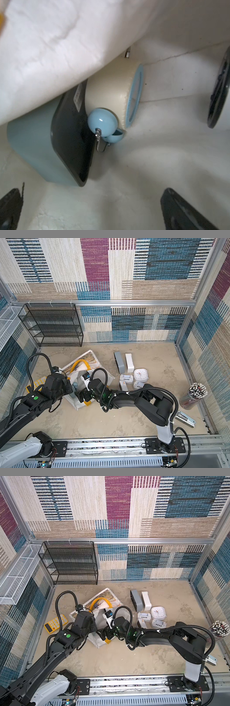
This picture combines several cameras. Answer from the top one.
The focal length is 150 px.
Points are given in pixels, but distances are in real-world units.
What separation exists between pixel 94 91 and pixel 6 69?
97 millimetres

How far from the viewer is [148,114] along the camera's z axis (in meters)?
0.220

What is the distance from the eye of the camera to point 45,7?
0.200 ft

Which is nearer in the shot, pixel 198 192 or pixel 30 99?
pixel 30 99

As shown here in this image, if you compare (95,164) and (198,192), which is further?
(95,164)

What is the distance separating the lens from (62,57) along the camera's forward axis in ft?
0.233

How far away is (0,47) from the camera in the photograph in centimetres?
6.6

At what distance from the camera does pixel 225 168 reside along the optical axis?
161 mm

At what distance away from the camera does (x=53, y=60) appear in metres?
0.071

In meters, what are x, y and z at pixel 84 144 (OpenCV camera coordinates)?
(-0.035, 0.031, 0.164)

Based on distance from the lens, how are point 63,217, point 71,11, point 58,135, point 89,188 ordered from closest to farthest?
point 71,11
point 58,135
point 63,217
point 89,188

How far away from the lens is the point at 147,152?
0.602ft

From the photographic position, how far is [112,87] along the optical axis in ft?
0.511

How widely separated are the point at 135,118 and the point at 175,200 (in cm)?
13.6

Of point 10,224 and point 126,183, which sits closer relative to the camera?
point 10,224

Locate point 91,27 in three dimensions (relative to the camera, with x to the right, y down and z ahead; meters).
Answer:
(-0.011, -0.037, 0.066)

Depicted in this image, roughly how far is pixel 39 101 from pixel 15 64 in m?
0.022

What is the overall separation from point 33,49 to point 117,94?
0.319ft

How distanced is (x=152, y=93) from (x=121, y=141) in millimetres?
85

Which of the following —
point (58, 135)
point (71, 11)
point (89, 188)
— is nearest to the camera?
point (71, 11)

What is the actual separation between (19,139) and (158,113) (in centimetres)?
17.6

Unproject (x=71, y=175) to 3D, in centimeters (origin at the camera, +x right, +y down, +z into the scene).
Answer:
(-4.0, 5.2, 13.0)

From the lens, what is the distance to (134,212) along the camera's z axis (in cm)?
14.8
